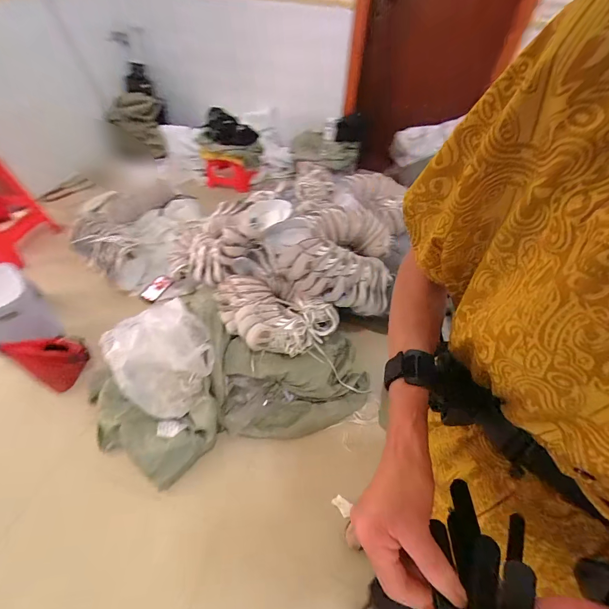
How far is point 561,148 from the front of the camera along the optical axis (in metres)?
0.164

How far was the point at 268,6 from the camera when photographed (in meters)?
2.169

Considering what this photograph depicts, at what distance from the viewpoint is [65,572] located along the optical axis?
39.05 inches

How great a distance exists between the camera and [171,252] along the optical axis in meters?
1.610

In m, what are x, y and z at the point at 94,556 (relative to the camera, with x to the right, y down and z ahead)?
(-0.687, 0.825, 1.038)

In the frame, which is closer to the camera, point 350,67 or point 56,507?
point 56,507

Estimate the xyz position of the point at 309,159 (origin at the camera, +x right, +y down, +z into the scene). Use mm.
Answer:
(27, -865, 1892)

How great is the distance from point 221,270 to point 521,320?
1194 millimetres

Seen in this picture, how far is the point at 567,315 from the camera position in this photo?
0.178m

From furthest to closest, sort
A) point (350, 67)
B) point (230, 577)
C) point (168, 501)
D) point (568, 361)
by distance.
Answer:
1. point (350, 67)
2. point (168, 501)
3. point (230, 577)
4. point (568, 361)

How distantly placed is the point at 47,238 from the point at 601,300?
89.16 inches

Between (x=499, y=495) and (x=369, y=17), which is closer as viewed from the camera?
(x=499, y=495)

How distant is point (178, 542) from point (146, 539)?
0.108 metres

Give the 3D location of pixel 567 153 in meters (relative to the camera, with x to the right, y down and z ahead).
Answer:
(0.136, -0.078, 0.164)

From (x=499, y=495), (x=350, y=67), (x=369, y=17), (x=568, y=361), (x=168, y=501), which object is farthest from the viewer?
(x=350, y=67)

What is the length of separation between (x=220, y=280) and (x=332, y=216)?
0.543 m

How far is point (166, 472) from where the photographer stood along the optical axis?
3.384 feet

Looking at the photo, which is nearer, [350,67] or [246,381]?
[246,381]

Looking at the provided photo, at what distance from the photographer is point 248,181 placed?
91.41 inches

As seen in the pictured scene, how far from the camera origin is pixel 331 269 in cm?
117.0

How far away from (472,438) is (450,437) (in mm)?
27

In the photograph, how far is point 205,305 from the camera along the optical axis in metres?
1.274

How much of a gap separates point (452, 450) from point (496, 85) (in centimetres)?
32.8
